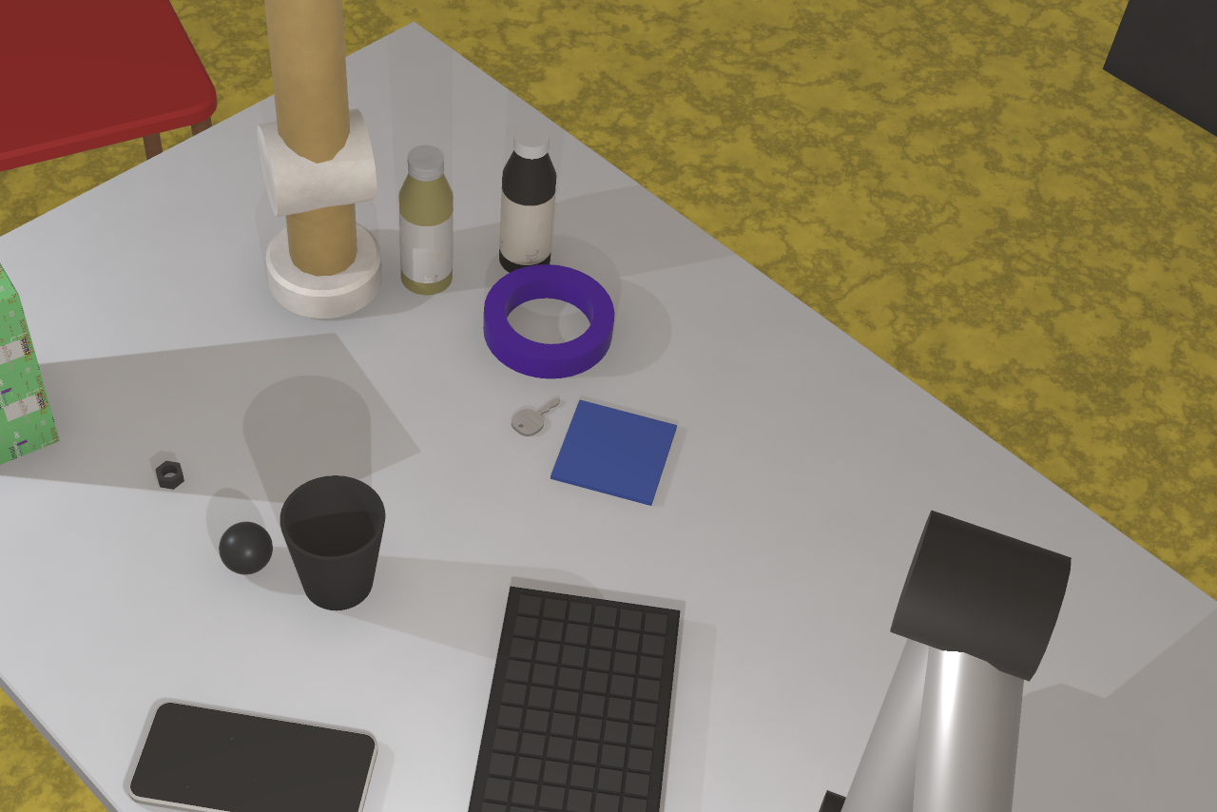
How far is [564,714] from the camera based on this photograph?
1.177 metres

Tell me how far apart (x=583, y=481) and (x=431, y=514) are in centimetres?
12.5

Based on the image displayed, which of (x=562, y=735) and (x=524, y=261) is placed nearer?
(x=562, y=735)

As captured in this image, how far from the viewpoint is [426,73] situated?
164.5cm

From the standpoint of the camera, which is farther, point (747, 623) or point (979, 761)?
point (747, 623)

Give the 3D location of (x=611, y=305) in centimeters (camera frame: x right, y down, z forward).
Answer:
(0.3, -8.7, 142.8)

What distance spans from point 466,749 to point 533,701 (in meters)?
0.058

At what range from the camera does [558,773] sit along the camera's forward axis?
1147mm

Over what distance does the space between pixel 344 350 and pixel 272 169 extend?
6.95 inches

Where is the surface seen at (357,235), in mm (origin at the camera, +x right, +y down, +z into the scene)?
(-219, -149, 1443)

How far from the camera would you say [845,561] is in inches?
51.32

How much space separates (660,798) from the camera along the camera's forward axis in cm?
114.7

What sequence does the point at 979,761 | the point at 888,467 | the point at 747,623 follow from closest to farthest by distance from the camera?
the point at 979,761 → the point at 747,623 → the point at 888,467

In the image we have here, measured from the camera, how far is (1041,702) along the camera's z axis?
1.235 metres

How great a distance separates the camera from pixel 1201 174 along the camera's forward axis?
2.999 m

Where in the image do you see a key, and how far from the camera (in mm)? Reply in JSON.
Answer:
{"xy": [531, 419], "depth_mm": 1367}

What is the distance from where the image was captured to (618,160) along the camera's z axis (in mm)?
2899

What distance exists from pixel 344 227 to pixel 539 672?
0.423 m

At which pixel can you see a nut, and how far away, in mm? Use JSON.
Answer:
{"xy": [166, 470], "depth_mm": 1303}
